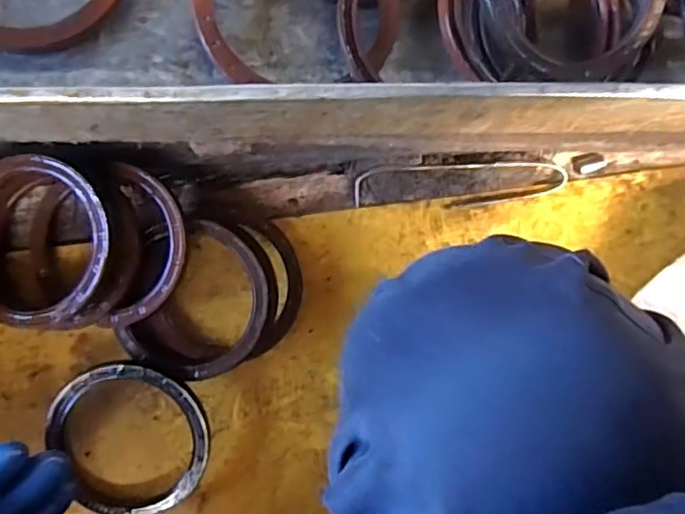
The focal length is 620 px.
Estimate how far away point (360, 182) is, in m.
0.620
